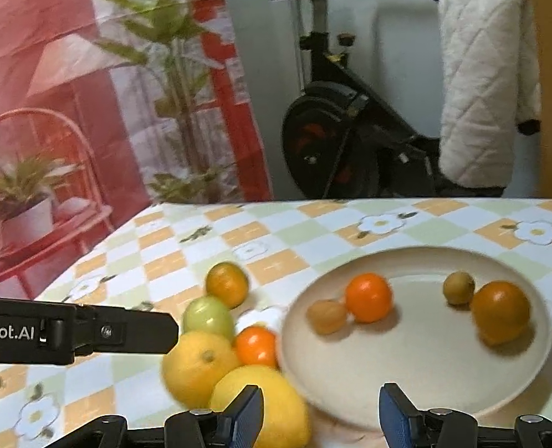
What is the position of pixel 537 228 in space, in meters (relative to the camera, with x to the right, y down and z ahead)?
(0.280, -0.005, 0.386)

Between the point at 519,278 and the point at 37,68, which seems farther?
the point at 37,68

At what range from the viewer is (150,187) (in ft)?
3.658

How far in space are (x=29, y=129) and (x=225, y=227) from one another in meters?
0.671

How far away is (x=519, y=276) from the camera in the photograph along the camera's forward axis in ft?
0.923

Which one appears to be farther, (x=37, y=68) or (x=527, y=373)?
(x=37, y=68)

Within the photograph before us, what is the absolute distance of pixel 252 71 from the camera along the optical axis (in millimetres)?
1603

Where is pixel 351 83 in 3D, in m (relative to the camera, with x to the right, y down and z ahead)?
(0.223, -0.449, 1.245)

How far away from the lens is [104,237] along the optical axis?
106.0cm

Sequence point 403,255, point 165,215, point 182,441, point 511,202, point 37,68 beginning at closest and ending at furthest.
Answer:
point 182,441 < point 403,255 < point 511,202 < point 165,215 < point 37,68

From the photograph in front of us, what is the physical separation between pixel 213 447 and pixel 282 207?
1.686 ft

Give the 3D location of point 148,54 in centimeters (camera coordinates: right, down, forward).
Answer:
(-35.0, -46.8, 102.5)

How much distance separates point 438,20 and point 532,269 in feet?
3.777

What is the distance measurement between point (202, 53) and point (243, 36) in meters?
0.508

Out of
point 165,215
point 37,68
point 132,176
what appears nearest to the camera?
point 165,215

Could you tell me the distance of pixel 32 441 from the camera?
0.923 ft

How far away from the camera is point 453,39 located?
75.8cm

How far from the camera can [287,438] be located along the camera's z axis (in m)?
0.201

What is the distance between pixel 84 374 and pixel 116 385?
5.2 cm

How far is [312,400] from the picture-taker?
0.762 feet

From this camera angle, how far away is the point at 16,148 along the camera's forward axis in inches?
34.21

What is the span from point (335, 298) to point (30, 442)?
303 mm

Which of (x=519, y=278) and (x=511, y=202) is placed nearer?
(x=519, y=278)
